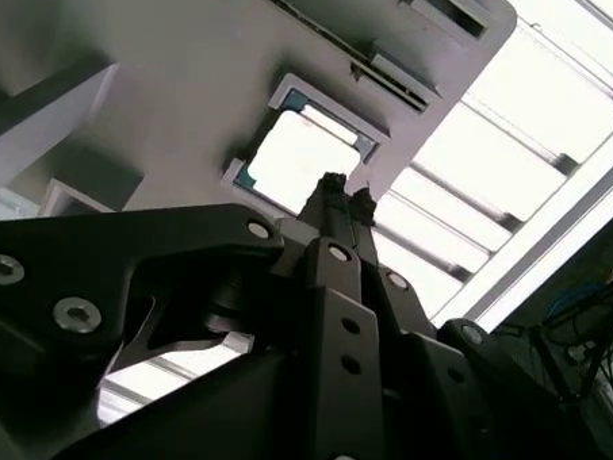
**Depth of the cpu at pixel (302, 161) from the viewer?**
25.5 cm

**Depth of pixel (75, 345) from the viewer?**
6.8 cm

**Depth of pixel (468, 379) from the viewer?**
9.5 cm

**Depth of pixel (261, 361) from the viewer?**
8.5 cm

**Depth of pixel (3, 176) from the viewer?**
17.8 cm

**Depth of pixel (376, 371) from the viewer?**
8.5 cm

